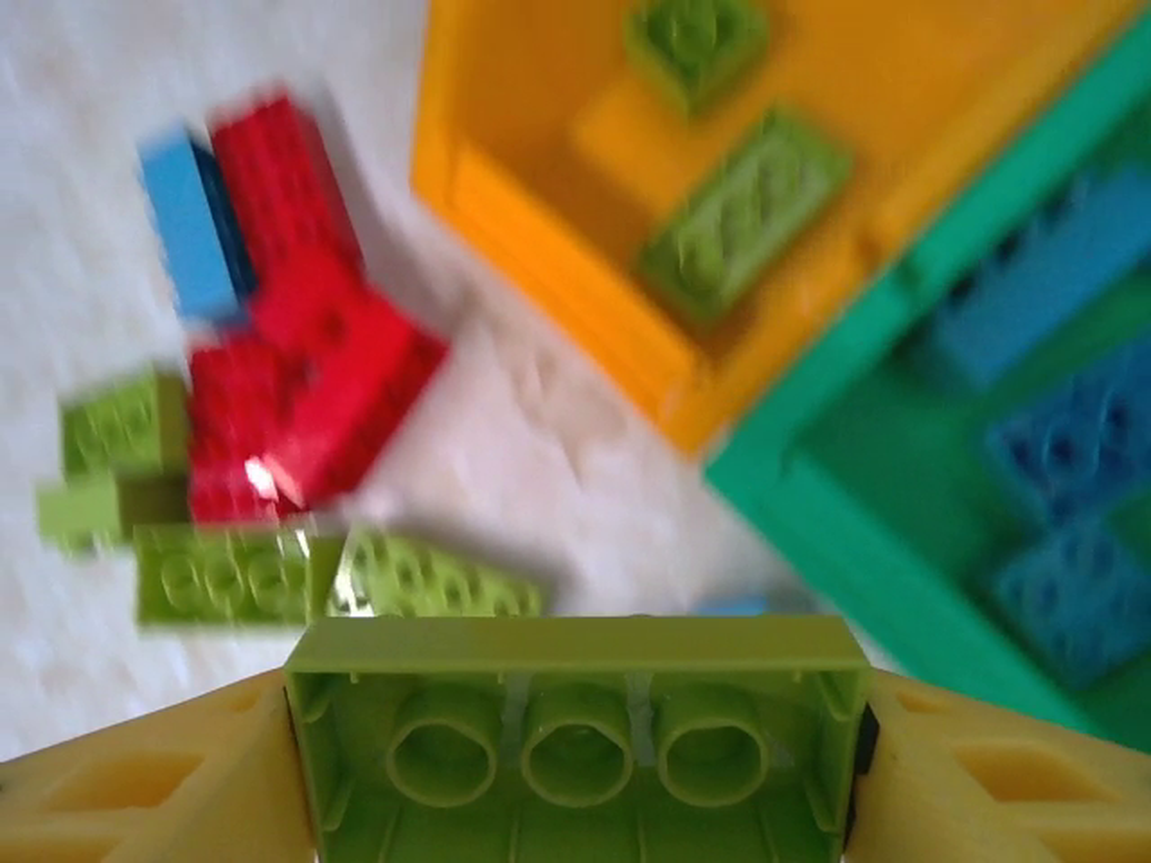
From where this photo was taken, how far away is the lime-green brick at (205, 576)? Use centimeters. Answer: 22.7 centimeters
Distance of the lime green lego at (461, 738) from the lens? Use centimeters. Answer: 8.3 centimeters
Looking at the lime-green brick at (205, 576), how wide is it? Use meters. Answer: 0.031 meters
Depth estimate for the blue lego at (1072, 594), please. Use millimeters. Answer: 177 millimeters
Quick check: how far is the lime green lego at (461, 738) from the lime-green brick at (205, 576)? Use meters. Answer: 0.180 meters
